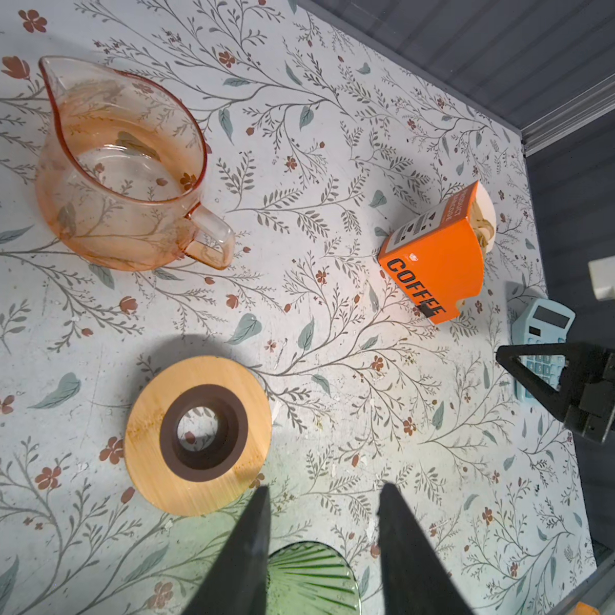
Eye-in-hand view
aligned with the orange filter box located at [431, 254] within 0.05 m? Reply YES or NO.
NO
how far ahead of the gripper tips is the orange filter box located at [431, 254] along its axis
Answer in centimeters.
27.3 cm
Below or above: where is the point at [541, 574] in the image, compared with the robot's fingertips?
below
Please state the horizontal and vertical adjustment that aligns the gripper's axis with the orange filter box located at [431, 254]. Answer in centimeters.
right: 11.3 cm, down: 2.5 cm
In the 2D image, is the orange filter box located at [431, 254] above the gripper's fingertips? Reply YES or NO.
YES
